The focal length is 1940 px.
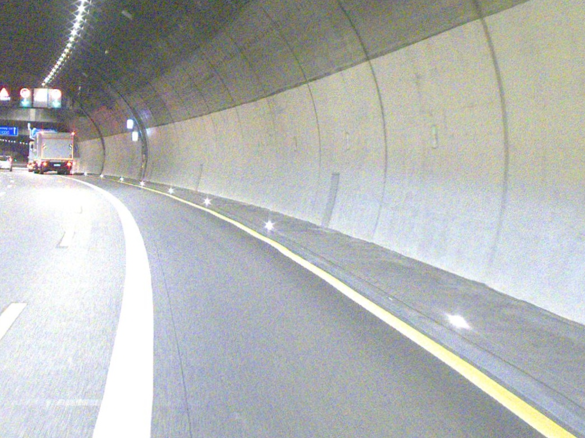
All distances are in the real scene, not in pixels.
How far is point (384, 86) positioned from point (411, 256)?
5018 mm

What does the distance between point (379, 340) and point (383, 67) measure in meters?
16.3

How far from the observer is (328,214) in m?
41.6

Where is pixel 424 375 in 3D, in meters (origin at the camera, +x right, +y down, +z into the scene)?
(0.93, 1.09, 13.73)

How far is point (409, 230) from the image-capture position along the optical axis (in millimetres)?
29699

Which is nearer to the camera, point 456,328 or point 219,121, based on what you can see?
point 456,328

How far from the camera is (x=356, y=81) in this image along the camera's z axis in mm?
36241

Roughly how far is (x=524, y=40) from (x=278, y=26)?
2375cm

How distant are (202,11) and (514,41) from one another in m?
35.6

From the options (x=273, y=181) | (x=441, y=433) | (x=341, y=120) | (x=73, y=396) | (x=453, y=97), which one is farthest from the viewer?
(x=273, y=181)

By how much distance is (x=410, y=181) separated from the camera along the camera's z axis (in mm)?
30841

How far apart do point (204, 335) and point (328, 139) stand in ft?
88.4

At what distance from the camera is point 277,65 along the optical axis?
49.0 meters

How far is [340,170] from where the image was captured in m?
40.9

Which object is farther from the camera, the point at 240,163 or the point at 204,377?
the point at 240,163

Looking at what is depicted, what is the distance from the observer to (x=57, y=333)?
1608 centimetres

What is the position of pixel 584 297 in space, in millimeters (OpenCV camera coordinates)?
(2620, 700, 17576)

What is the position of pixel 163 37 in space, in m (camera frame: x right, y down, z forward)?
(-5.02, -7.03, 75.20)

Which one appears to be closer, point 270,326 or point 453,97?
point 270,326

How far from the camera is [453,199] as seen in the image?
86.5ft

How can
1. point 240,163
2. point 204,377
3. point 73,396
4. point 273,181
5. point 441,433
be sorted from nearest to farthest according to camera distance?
point 441,433 → point 73,396 → point 204,377 → point 273,181 → point 240,163

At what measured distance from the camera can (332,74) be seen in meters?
39.6

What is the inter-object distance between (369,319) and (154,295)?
3.28 m
